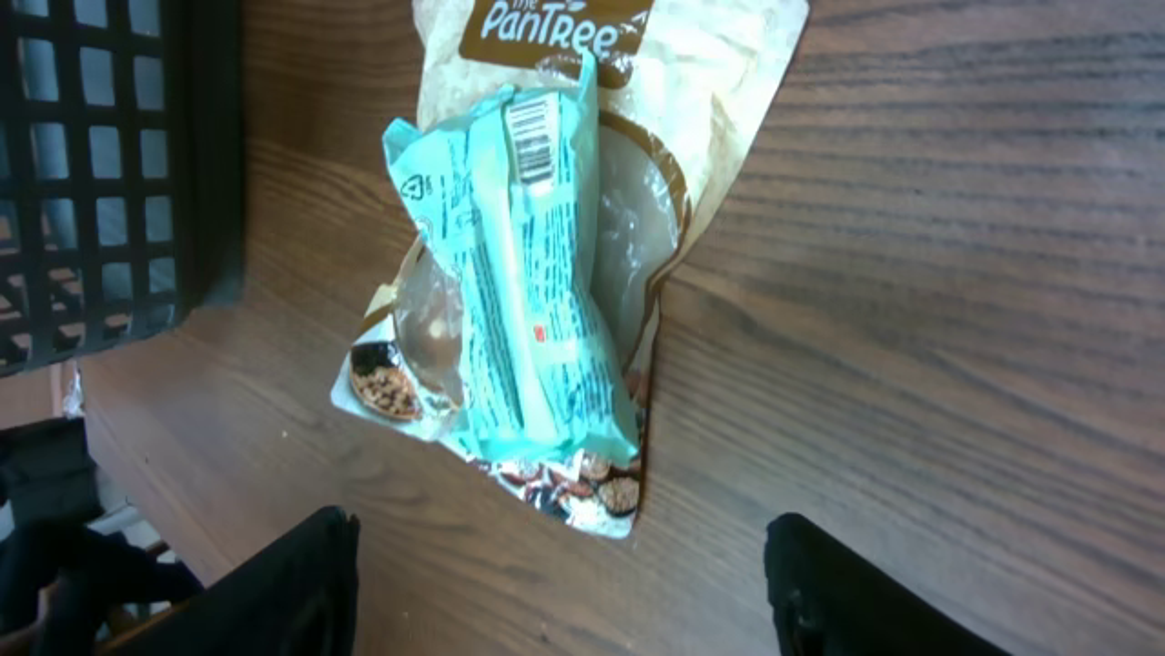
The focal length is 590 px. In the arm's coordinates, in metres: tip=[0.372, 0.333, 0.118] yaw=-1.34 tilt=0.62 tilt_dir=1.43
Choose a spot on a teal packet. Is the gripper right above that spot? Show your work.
Teal packet: pixel (496, 175)
Spot straight below the gripper: (785, 366)
Error right in the image ≈ -0.077 m
Error up in the image ≈ 0.060 m
Image right, in the arm's axes = (cos(yaw), sin(yaw)) = (cos(-1.34), sin(-1.34)) = (0.229, -0.973)
Image up, in the arm's axes = (-sin(yaw), cos(yaw)) = (0.973, 0.229)
Move = error right × image right + error up × image up = -0.077 × (0.229, -0.973) + 0.060 × (0.973, 0.229) = (0.041, 0.089) m
New position = tip + move = (0.372, 0.333) + (0.041, 0.089) = (0.413, 0.422) m
Distance to move = √(0.041² + 0.089²) = 0.098 m
Lined up (within 0.02 m)? 0.098 ≥ 0.02, so no
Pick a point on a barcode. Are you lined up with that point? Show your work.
Barcode: pixel (532, 119)
Spot straight below the gripper: (785, 366)
Error right in the image ≈ -0.069 m
Error up in the image ≈ 0.077 m
Image right, in the arm's axes = (cos(yaw), sin(yaw)) = (cos(-1.34), sin(-1.34)) = (0.229, -0.973)
Image up, in the arm's axes = (-sin(yaw), cos(yaw)) = (0.973, 0.229)
Move = error right × image right + error up × image up = -0.069 × (0.229, -0.973) + 0.077 × (0.973, 0.229) = (0.059, 0.085) m
New position = tip + move = (0.372, 0.333) + (0.059, 0.085) = (0.431, 0.418) m
Distance to move = √(0.059² + 0.085²) = 0.103 m
Lined up (within 0.02 m)? 0.103 ≥ 0.02, so no
